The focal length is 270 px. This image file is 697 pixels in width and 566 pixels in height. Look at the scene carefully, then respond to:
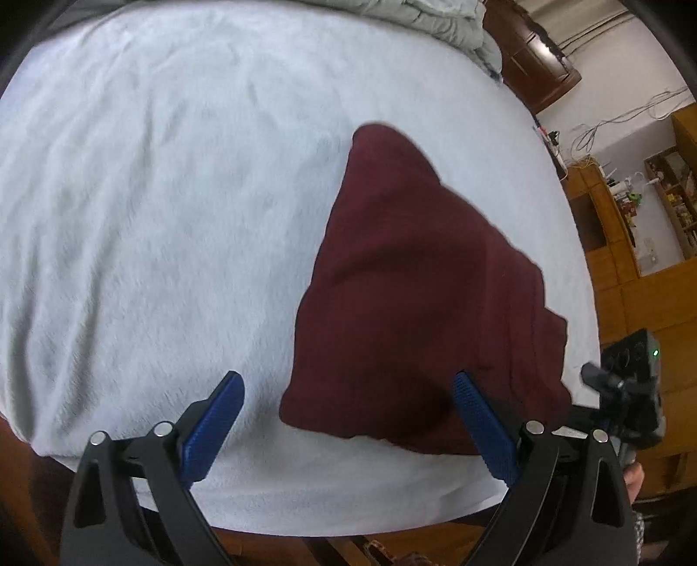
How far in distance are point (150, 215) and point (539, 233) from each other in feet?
2.023

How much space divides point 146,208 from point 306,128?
0.494ft

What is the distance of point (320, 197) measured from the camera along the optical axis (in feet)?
0.605

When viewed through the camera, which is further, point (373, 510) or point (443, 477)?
point (443, 477)

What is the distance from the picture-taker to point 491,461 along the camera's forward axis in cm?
6.7

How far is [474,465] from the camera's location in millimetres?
204

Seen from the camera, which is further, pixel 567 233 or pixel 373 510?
pixel 567 233

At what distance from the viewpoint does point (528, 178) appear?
538 millimetres

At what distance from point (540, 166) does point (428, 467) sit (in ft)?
3.438

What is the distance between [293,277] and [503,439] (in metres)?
0.135

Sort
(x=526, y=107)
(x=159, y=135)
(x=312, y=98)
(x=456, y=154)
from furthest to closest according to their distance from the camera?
(x=526, y=107) > (x=456, y=154) > (x=312, y=98) > (x=159, y=135)

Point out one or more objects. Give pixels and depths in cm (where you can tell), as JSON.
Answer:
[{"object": "maroon pants", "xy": [418, 296]}, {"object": "pale blue bedspread", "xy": [164, 208], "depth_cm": 12.4}]

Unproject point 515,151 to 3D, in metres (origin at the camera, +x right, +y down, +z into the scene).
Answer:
(0.480, -0.412, 0.564)

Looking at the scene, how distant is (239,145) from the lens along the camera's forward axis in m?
0.160

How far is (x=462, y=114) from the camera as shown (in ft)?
1.450

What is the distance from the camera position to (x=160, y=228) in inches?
4.74

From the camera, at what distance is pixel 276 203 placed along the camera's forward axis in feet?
0.540

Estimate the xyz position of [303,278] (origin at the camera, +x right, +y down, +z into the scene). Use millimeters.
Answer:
(-25, -12, 162)
